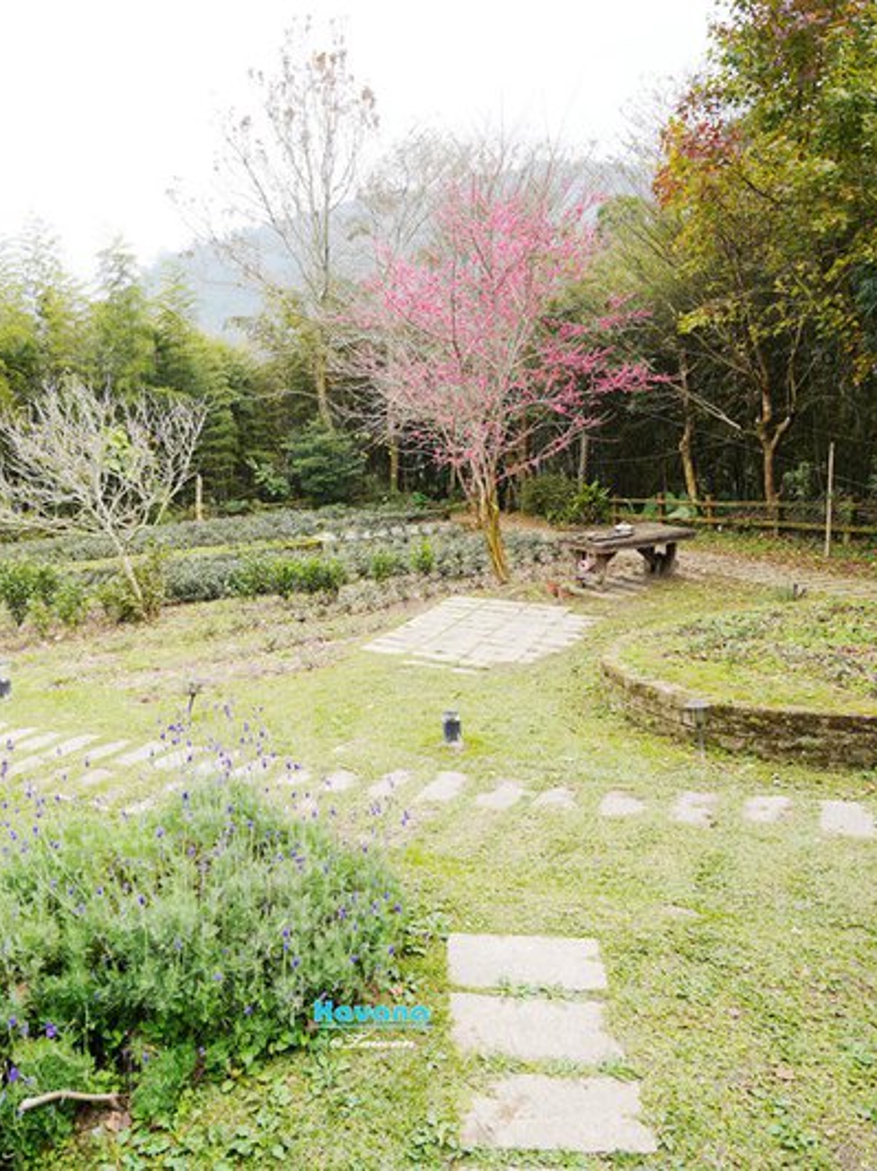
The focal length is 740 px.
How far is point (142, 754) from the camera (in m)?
4.146
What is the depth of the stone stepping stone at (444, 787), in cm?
341.8
